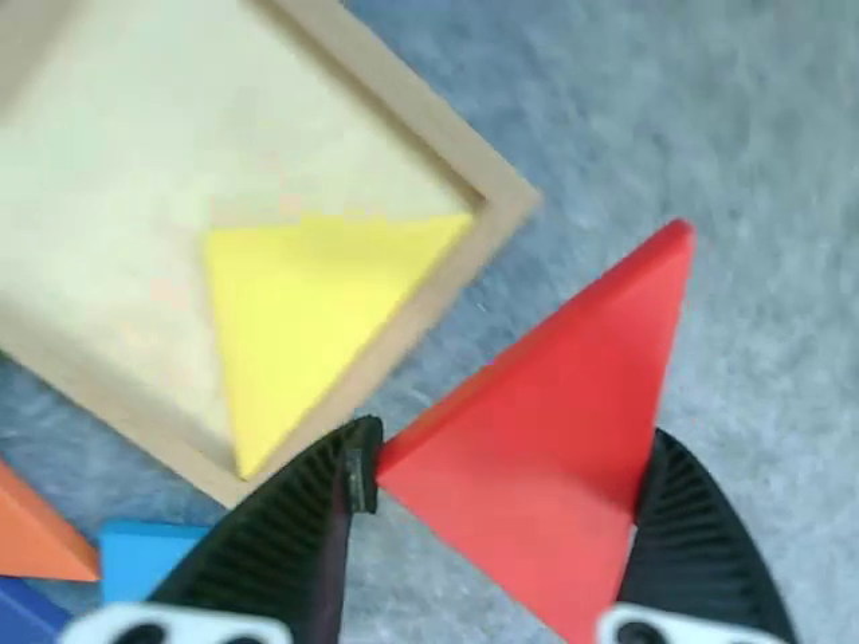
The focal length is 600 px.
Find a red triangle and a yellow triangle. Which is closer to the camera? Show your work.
Red triangle: at (524, 466), depth ≈ 11.0 cm
Yellow triangle: at (305, 291), depth ≈ 15.5 cm
Depths: 11.0 < 15.5
Closer: red triangle
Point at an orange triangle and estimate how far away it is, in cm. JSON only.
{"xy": [40, 546], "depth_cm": 16.5}
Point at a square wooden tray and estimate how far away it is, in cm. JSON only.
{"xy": [163, 121], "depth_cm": 15.1}
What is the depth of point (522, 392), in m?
0.10
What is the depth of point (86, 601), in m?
0.18
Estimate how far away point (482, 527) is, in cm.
11.6
